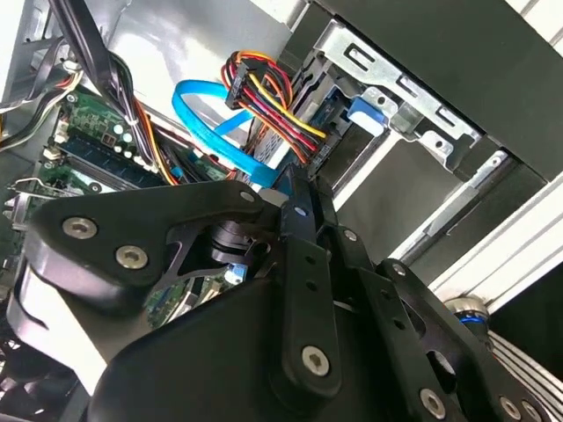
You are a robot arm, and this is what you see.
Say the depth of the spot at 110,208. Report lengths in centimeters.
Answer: 8.1 centimeters
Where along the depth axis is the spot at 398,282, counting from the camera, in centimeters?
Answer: 11.4 centimeters
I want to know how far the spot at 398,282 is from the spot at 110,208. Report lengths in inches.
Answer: 3.5 inches
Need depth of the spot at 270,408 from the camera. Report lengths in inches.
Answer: 2.4 inches
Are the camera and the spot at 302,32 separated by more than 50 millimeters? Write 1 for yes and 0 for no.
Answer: 1
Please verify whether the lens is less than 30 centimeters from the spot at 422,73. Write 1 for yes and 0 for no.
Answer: 1
